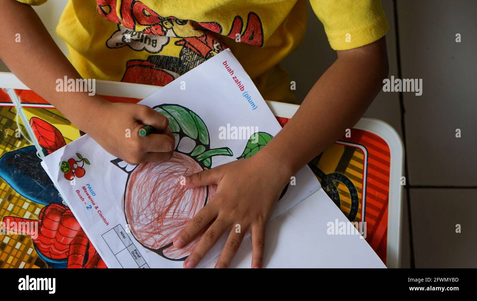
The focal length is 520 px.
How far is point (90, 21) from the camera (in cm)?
63.5
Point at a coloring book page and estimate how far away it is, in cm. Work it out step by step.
Position in the image: (156, 188)
Endpoints: (85, 230), (262, 101)
Apparent size = sqrt((262 - 85)^2 + (230 - 101)^2) = 219 px
True size: about 24.0 cm
Depth = focal length * true size / apparent size = 520 * 24.0 / 219 = 57.0 cm
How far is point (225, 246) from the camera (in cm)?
55.9
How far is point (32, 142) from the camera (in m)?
0.575
